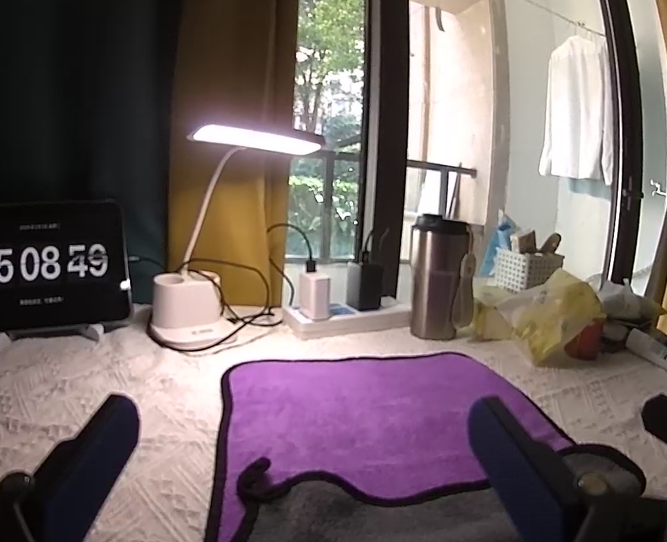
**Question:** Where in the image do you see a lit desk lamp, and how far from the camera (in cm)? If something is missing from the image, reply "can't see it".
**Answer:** (199, 315), 49.3 centimetres

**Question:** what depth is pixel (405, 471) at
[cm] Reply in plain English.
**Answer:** Close to 25.7 centimetres.

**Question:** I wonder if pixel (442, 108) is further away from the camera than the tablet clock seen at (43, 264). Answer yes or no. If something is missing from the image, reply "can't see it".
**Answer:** yes

